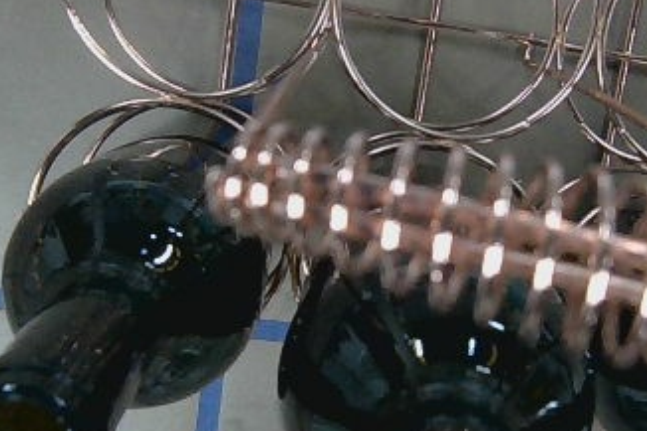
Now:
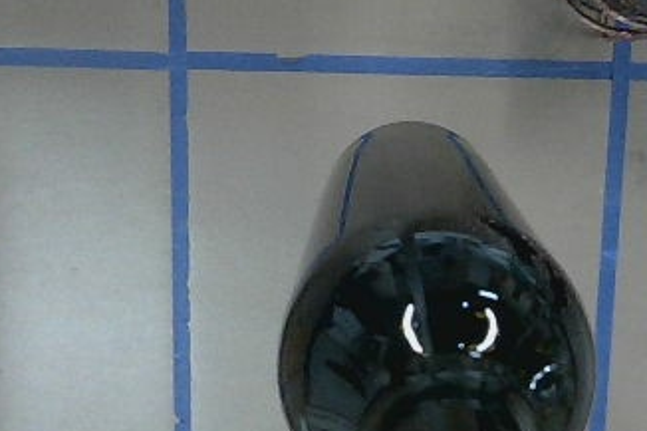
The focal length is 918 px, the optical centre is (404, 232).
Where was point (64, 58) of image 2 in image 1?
out of view
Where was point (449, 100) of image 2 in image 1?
[3, 339]
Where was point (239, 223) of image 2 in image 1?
out of view
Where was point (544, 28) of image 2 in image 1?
hidden
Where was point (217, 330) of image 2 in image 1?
out of view
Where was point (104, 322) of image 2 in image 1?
out of view
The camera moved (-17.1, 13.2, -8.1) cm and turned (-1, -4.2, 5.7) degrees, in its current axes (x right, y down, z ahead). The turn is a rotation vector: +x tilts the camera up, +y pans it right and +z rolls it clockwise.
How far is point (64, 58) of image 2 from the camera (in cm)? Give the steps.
In image 1: out of view, so can't triangulate
Depth ≈ 50.7 cm
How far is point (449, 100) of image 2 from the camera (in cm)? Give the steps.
In image 1: (3, 339)
Lens distortion: small
Corrected for the turn = (3, 339) rotated by (1, 4.2, -5.7) degrees = (93, 355)
Parallax in x = 93 - 449 = -356 px
Pixels from centre = 93 - 404 = -311 px
Depth = (focal length * move right - pixels from centre * move ahead) / parallax = (918 * (-17.1) - (-311) * (-8.1)) / (-356) = (-15697.8 - 2519.1) / (-356) = -18216.9 / (-356) = 51.2 cm
